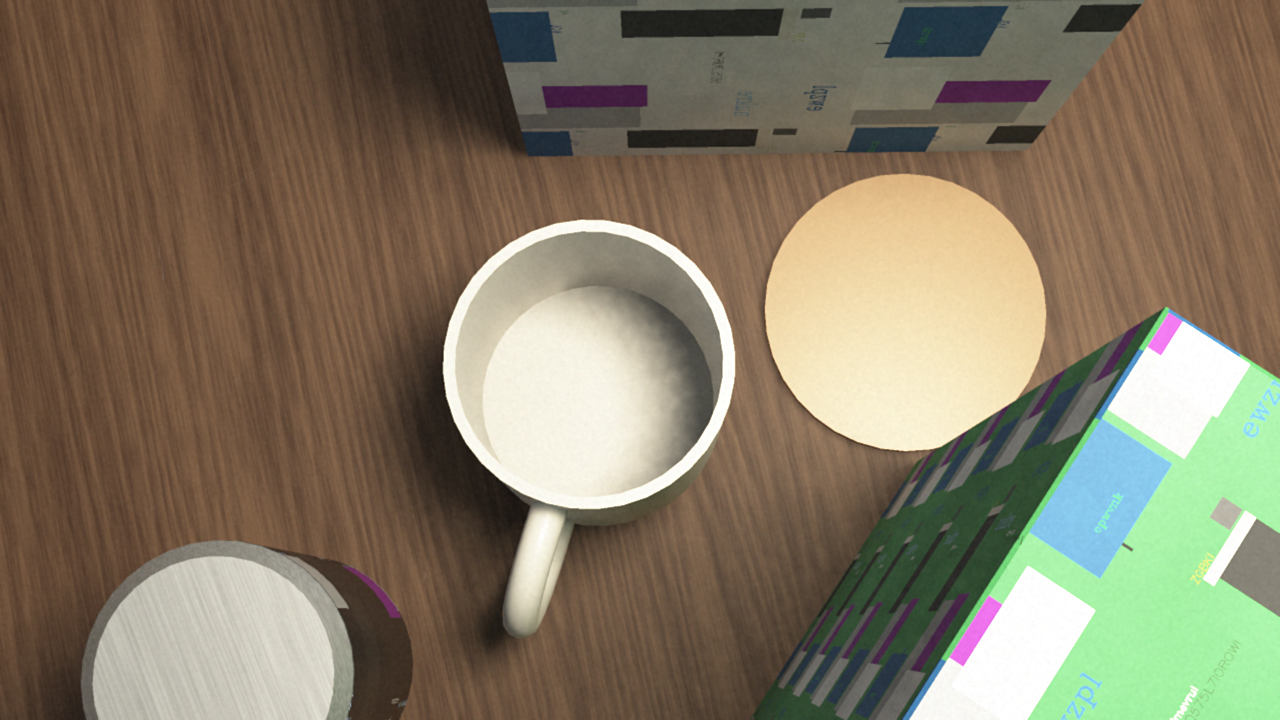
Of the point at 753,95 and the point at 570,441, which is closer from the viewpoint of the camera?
the point at 753,95

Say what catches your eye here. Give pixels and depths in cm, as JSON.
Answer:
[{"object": "mug", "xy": [586, 385], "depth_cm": 57.9}]

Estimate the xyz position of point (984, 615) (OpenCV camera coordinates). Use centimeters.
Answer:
(5.3, 3.9, 29.0)

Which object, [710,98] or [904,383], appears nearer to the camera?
[710,98]

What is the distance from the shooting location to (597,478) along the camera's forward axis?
57.5cm

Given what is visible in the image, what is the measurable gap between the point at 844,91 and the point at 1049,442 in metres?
0.22

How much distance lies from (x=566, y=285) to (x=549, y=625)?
10.4 centimetres

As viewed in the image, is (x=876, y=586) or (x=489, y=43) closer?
(x=876, y=586)

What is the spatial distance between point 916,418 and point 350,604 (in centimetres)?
19.1

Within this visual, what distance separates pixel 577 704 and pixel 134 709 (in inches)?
6.24

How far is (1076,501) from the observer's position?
292mm

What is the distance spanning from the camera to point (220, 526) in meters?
0.58

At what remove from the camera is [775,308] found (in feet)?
1.91

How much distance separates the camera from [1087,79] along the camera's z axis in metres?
0.60

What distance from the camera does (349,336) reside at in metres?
0.59

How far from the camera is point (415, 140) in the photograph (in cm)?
59.4

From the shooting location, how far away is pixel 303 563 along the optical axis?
1.546 ft

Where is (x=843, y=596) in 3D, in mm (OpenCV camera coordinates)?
(57, 66, 525)
